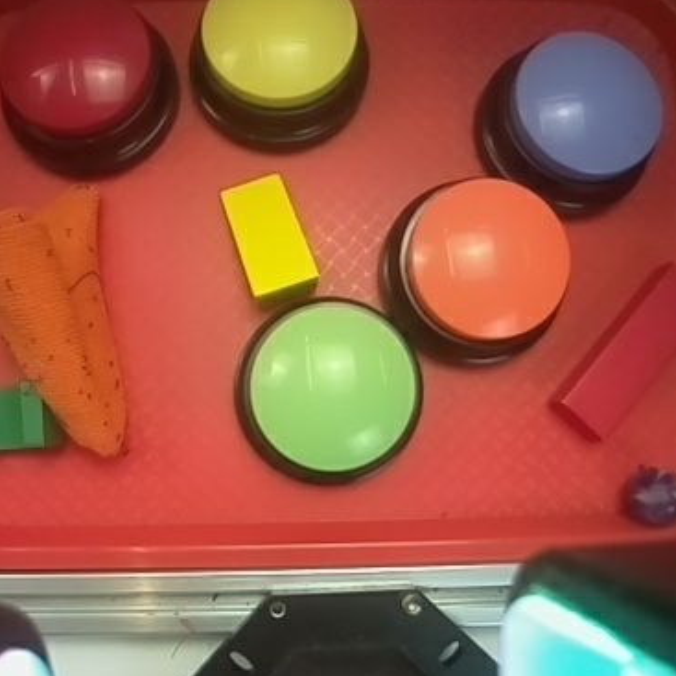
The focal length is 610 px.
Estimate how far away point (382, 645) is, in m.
0.263
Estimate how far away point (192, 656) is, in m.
0.288
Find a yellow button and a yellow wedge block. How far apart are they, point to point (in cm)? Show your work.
Yellow button: at (279, 48), depth ~ 25.8 cm
Yellow wedge block: at (269, 236), depth ~ 27.5 cm
Gap across the image ~ 7.9 cm
Depth gap = 27.5 - 25.8 = 1.7 cm
Straight-line distance = sqrt(gap across the image**2 + depth gap**2) = sqrt(7.9**2 + 1.7**2) = 8.1 cm
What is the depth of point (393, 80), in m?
0.297
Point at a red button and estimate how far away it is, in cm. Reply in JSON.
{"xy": [78, 74], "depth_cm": 26.0}
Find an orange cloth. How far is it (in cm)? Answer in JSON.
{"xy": [48, 310], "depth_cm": 24.0}
